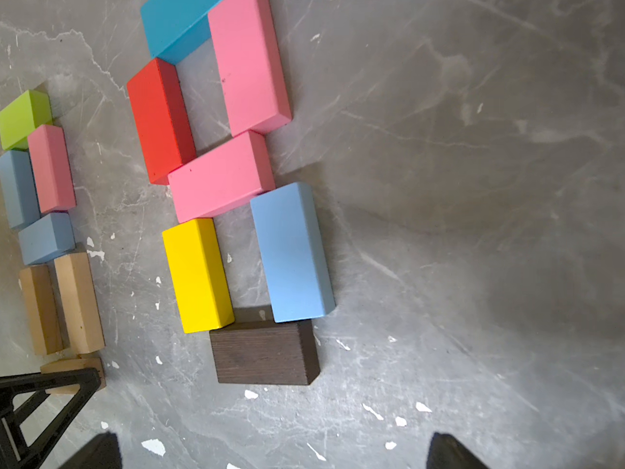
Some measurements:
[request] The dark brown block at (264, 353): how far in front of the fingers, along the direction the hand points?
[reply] Close to 7.2cm.
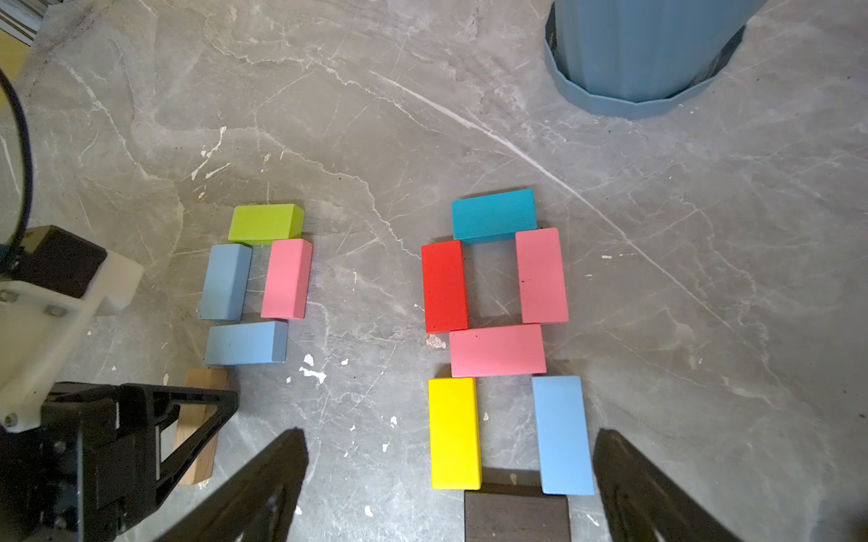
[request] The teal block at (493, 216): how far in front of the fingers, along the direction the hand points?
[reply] Close to 15.0cm.
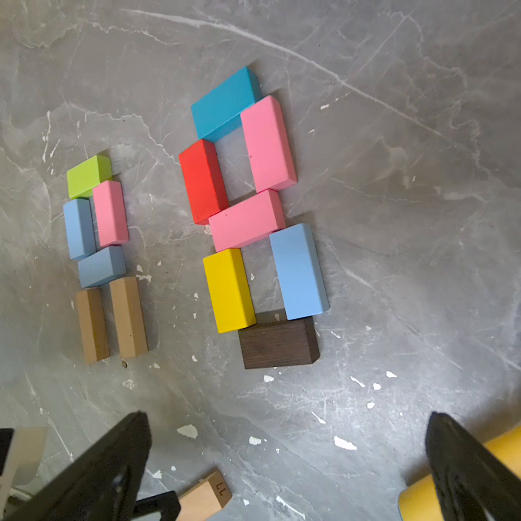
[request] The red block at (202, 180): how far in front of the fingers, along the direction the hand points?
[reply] Close to 18.2cm.
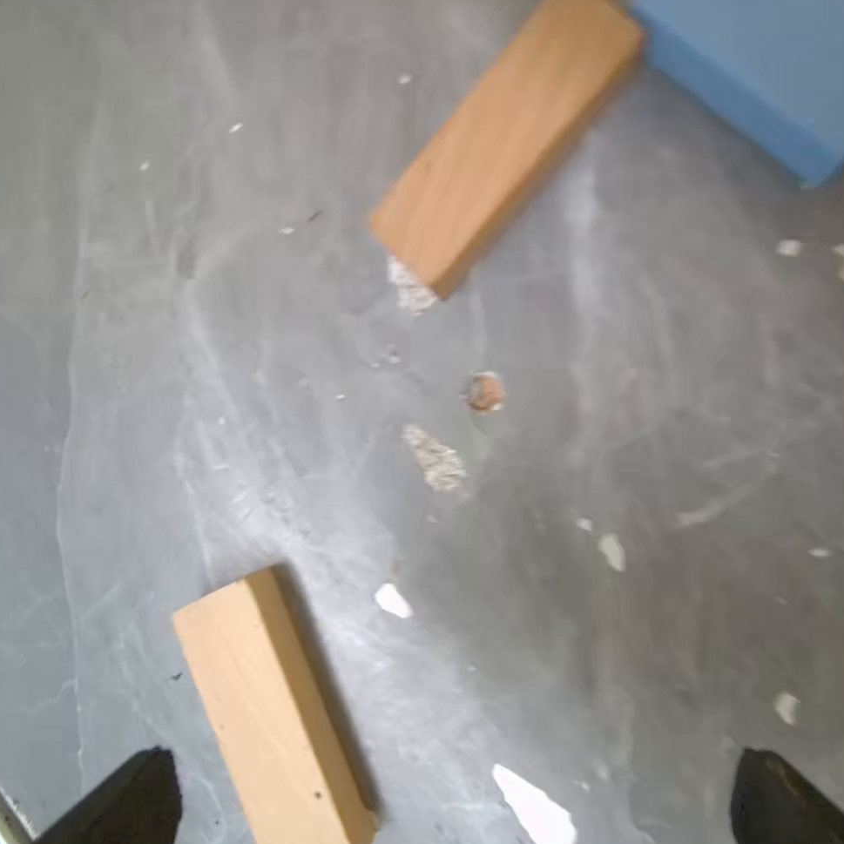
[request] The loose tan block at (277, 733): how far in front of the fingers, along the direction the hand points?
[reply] Close to 4.1cm.
